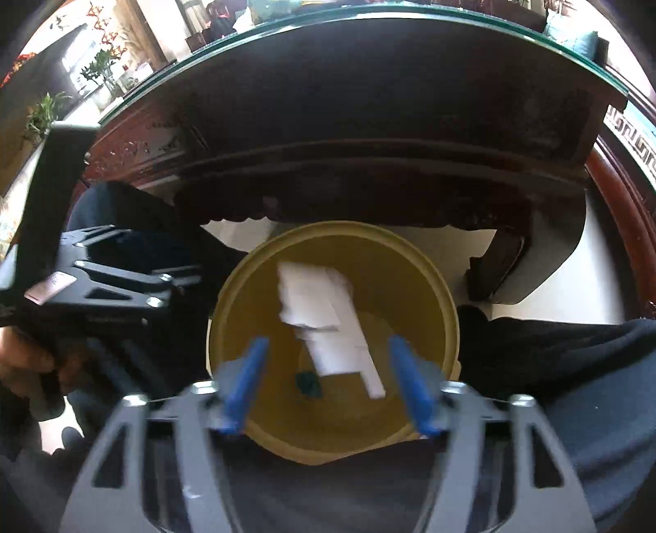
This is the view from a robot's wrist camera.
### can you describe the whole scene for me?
someone in dark clothes sits with a round yellowish bin between their legs, holding a gripper over it. the bin has white paper and a small dark green piece inside. a dark wooden table with a glass top stands just beyond it, with some green plants off to the upper left.

### From this vantage point, how far off is point (447, 396) (cm)? Number only.
7.5

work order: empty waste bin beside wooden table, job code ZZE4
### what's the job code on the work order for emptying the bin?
ZZE4

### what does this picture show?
a gripper's blue-tipped fingers reach over a yellowish-brown bin with some crumpled white paper in it, beside a dark wooden table.

### Calculate the distance from the dark carved wooden table at (369, 123) to point (193, 124). Measure in cm. Number only.
21.0

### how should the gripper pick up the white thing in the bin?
pinch it gently, it looks like thin paper

